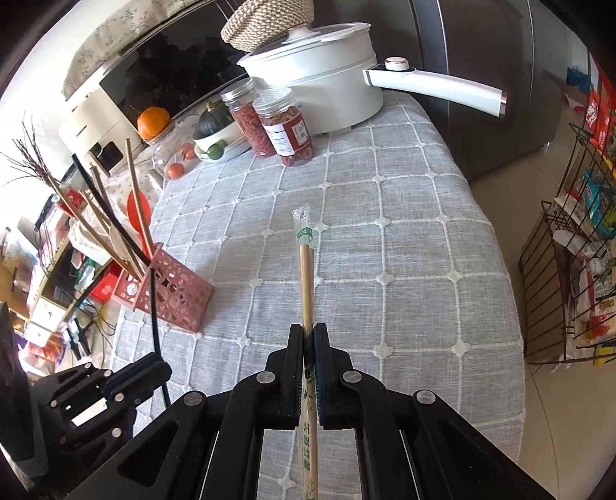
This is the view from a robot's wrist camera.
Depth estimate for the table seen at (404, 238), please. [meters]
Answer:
0.234 m
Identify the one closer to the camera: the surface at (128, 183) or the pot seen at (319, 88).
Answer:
the pot seen at (319, 88)
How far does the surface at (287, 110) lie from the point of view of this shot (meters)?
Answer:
0.264 m
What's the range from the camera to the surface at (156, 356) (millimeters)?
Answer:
143 mm
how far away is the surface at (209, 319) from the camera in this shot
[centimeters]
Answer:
26.7 cm
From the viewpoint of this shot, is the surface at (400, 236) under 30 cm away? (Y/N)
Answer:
Y
